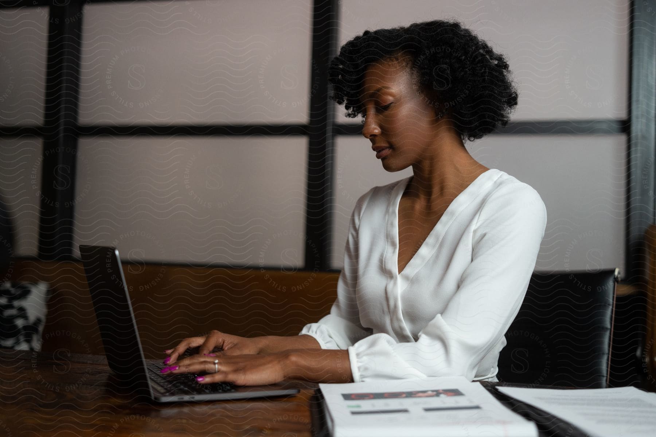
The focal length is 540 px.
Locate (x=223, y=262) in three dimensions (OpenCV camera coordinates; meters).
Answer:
(-0.37, 0.16, 1.92)

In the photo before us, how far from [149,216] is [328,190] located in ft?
2.07

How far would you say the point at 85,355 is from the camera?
0.96 m

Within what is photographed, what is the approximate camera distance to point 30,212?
221cm

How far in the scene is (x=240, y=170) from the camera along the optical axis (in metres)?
2.00

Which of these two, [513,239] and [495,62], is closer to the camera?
[513,239]

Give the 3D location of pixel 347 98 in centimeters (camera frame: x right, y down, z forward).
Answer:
(5, -28, 126)

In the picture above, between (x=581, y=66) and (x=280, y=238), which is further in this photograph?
(x=280, y=238)

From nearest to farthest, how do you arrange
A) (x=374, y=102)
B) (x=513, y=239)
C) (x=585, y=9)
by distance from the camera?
(x=513, y=239)
(x=374, y=102)
(x=585, y=9)

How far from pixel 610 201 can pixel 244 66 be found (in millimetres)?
1319

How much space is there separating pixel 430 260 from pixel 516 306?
0.19 meters

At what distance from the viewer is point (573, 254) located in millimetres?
1625

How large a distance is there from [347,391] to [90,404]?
0.30 metres

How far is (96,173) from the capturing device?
2123mm

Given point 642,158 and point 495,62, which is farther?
point 642,158

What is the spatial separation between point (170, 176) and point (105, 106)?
0.43 m

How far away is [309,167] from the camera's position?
6.35 feet

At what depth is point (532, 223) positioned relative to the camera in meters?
0.92

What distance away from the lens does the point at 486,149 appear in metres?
1.73

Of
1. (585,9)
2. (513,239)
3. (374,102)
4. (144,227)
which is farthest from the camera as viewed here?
(144,227)

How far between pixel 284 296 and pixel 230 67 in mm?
876

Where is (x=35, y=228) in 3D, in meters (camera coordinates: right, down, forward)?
(-1.19, 0.04, 2.19)

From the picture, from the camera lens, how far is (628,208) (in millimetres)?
1693
